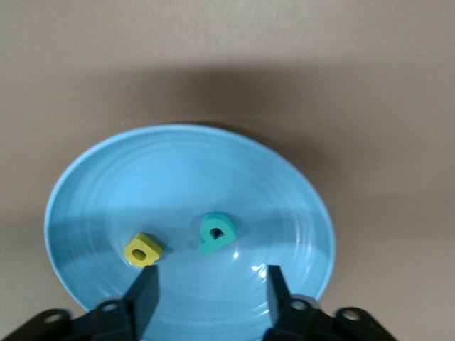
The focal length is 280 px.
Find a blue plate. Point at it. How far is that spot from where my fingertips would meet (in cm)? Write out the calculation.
Where the fingertips would meet: pixel (212, 277), depth: about 16.4 cm
Blue plate: pixel (151, 180), depth: about 18.4 cm
Forward = object depth - fingertip depth = 18.4 - 16.4 = 2.0 cm
Right of the fingertips: about -4.2 cm
Down from the fingertips: about -5.7 cm
Total distance = sqrt(forward^2 + right^2 + down^2) = sqrt(2.0^2 + (-4.2)^2 + (-5.7)^2) = 7.4 cm
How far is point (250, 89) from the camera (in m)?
0.16
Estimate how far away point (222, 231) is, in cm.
19.2
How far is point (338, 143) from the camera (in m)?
0.18
